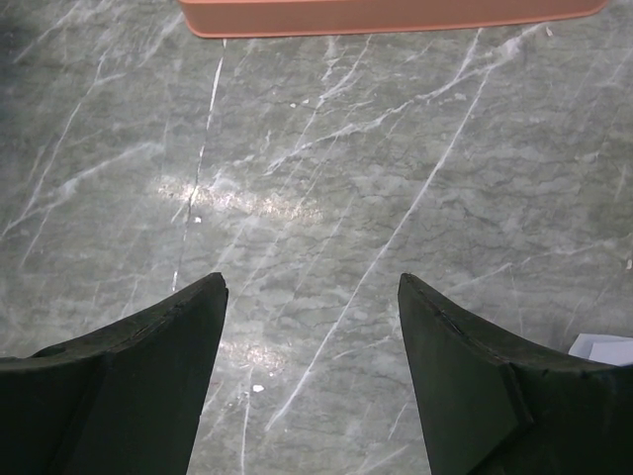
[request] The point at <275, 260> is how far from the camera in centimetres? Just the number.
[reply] 30.7
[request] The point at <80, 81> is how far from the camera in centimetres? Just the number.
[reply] 33.8
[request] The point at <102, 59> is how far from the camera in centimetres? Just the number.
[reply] 33.8
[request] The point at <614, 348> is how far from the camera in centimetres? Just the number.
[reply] 26.2
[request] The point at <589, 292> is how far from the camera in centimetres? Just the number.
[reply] 28.0
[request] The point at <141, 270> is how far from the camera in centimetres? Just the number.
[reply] 31.9
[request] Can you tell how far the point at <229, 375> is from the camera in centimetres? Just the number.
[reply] 30.5
